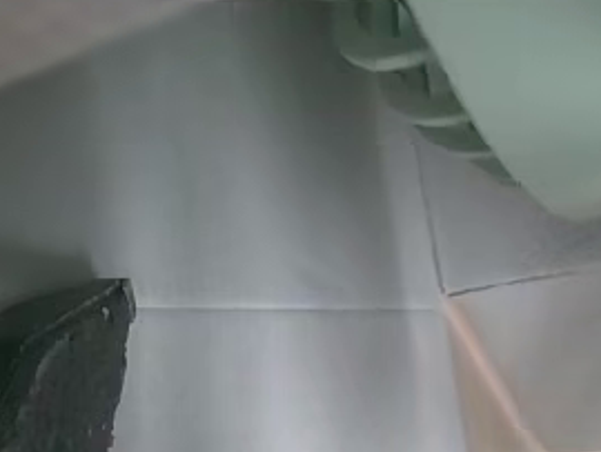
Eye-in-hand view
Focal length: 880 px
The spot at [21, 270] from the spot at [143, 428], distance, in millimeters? approx. 24 millimeters
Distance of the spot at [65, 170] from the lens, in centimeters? approx. 10.5 centimeters
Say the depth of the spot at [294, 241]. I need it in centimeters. approx. 14.1 centimeters
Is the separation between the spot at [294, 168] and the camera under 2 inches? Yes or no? no
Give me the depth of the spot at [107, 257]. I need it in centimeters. approx. 10.8 centimeters
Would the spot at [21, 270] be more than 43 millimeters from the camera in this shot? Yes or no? yes
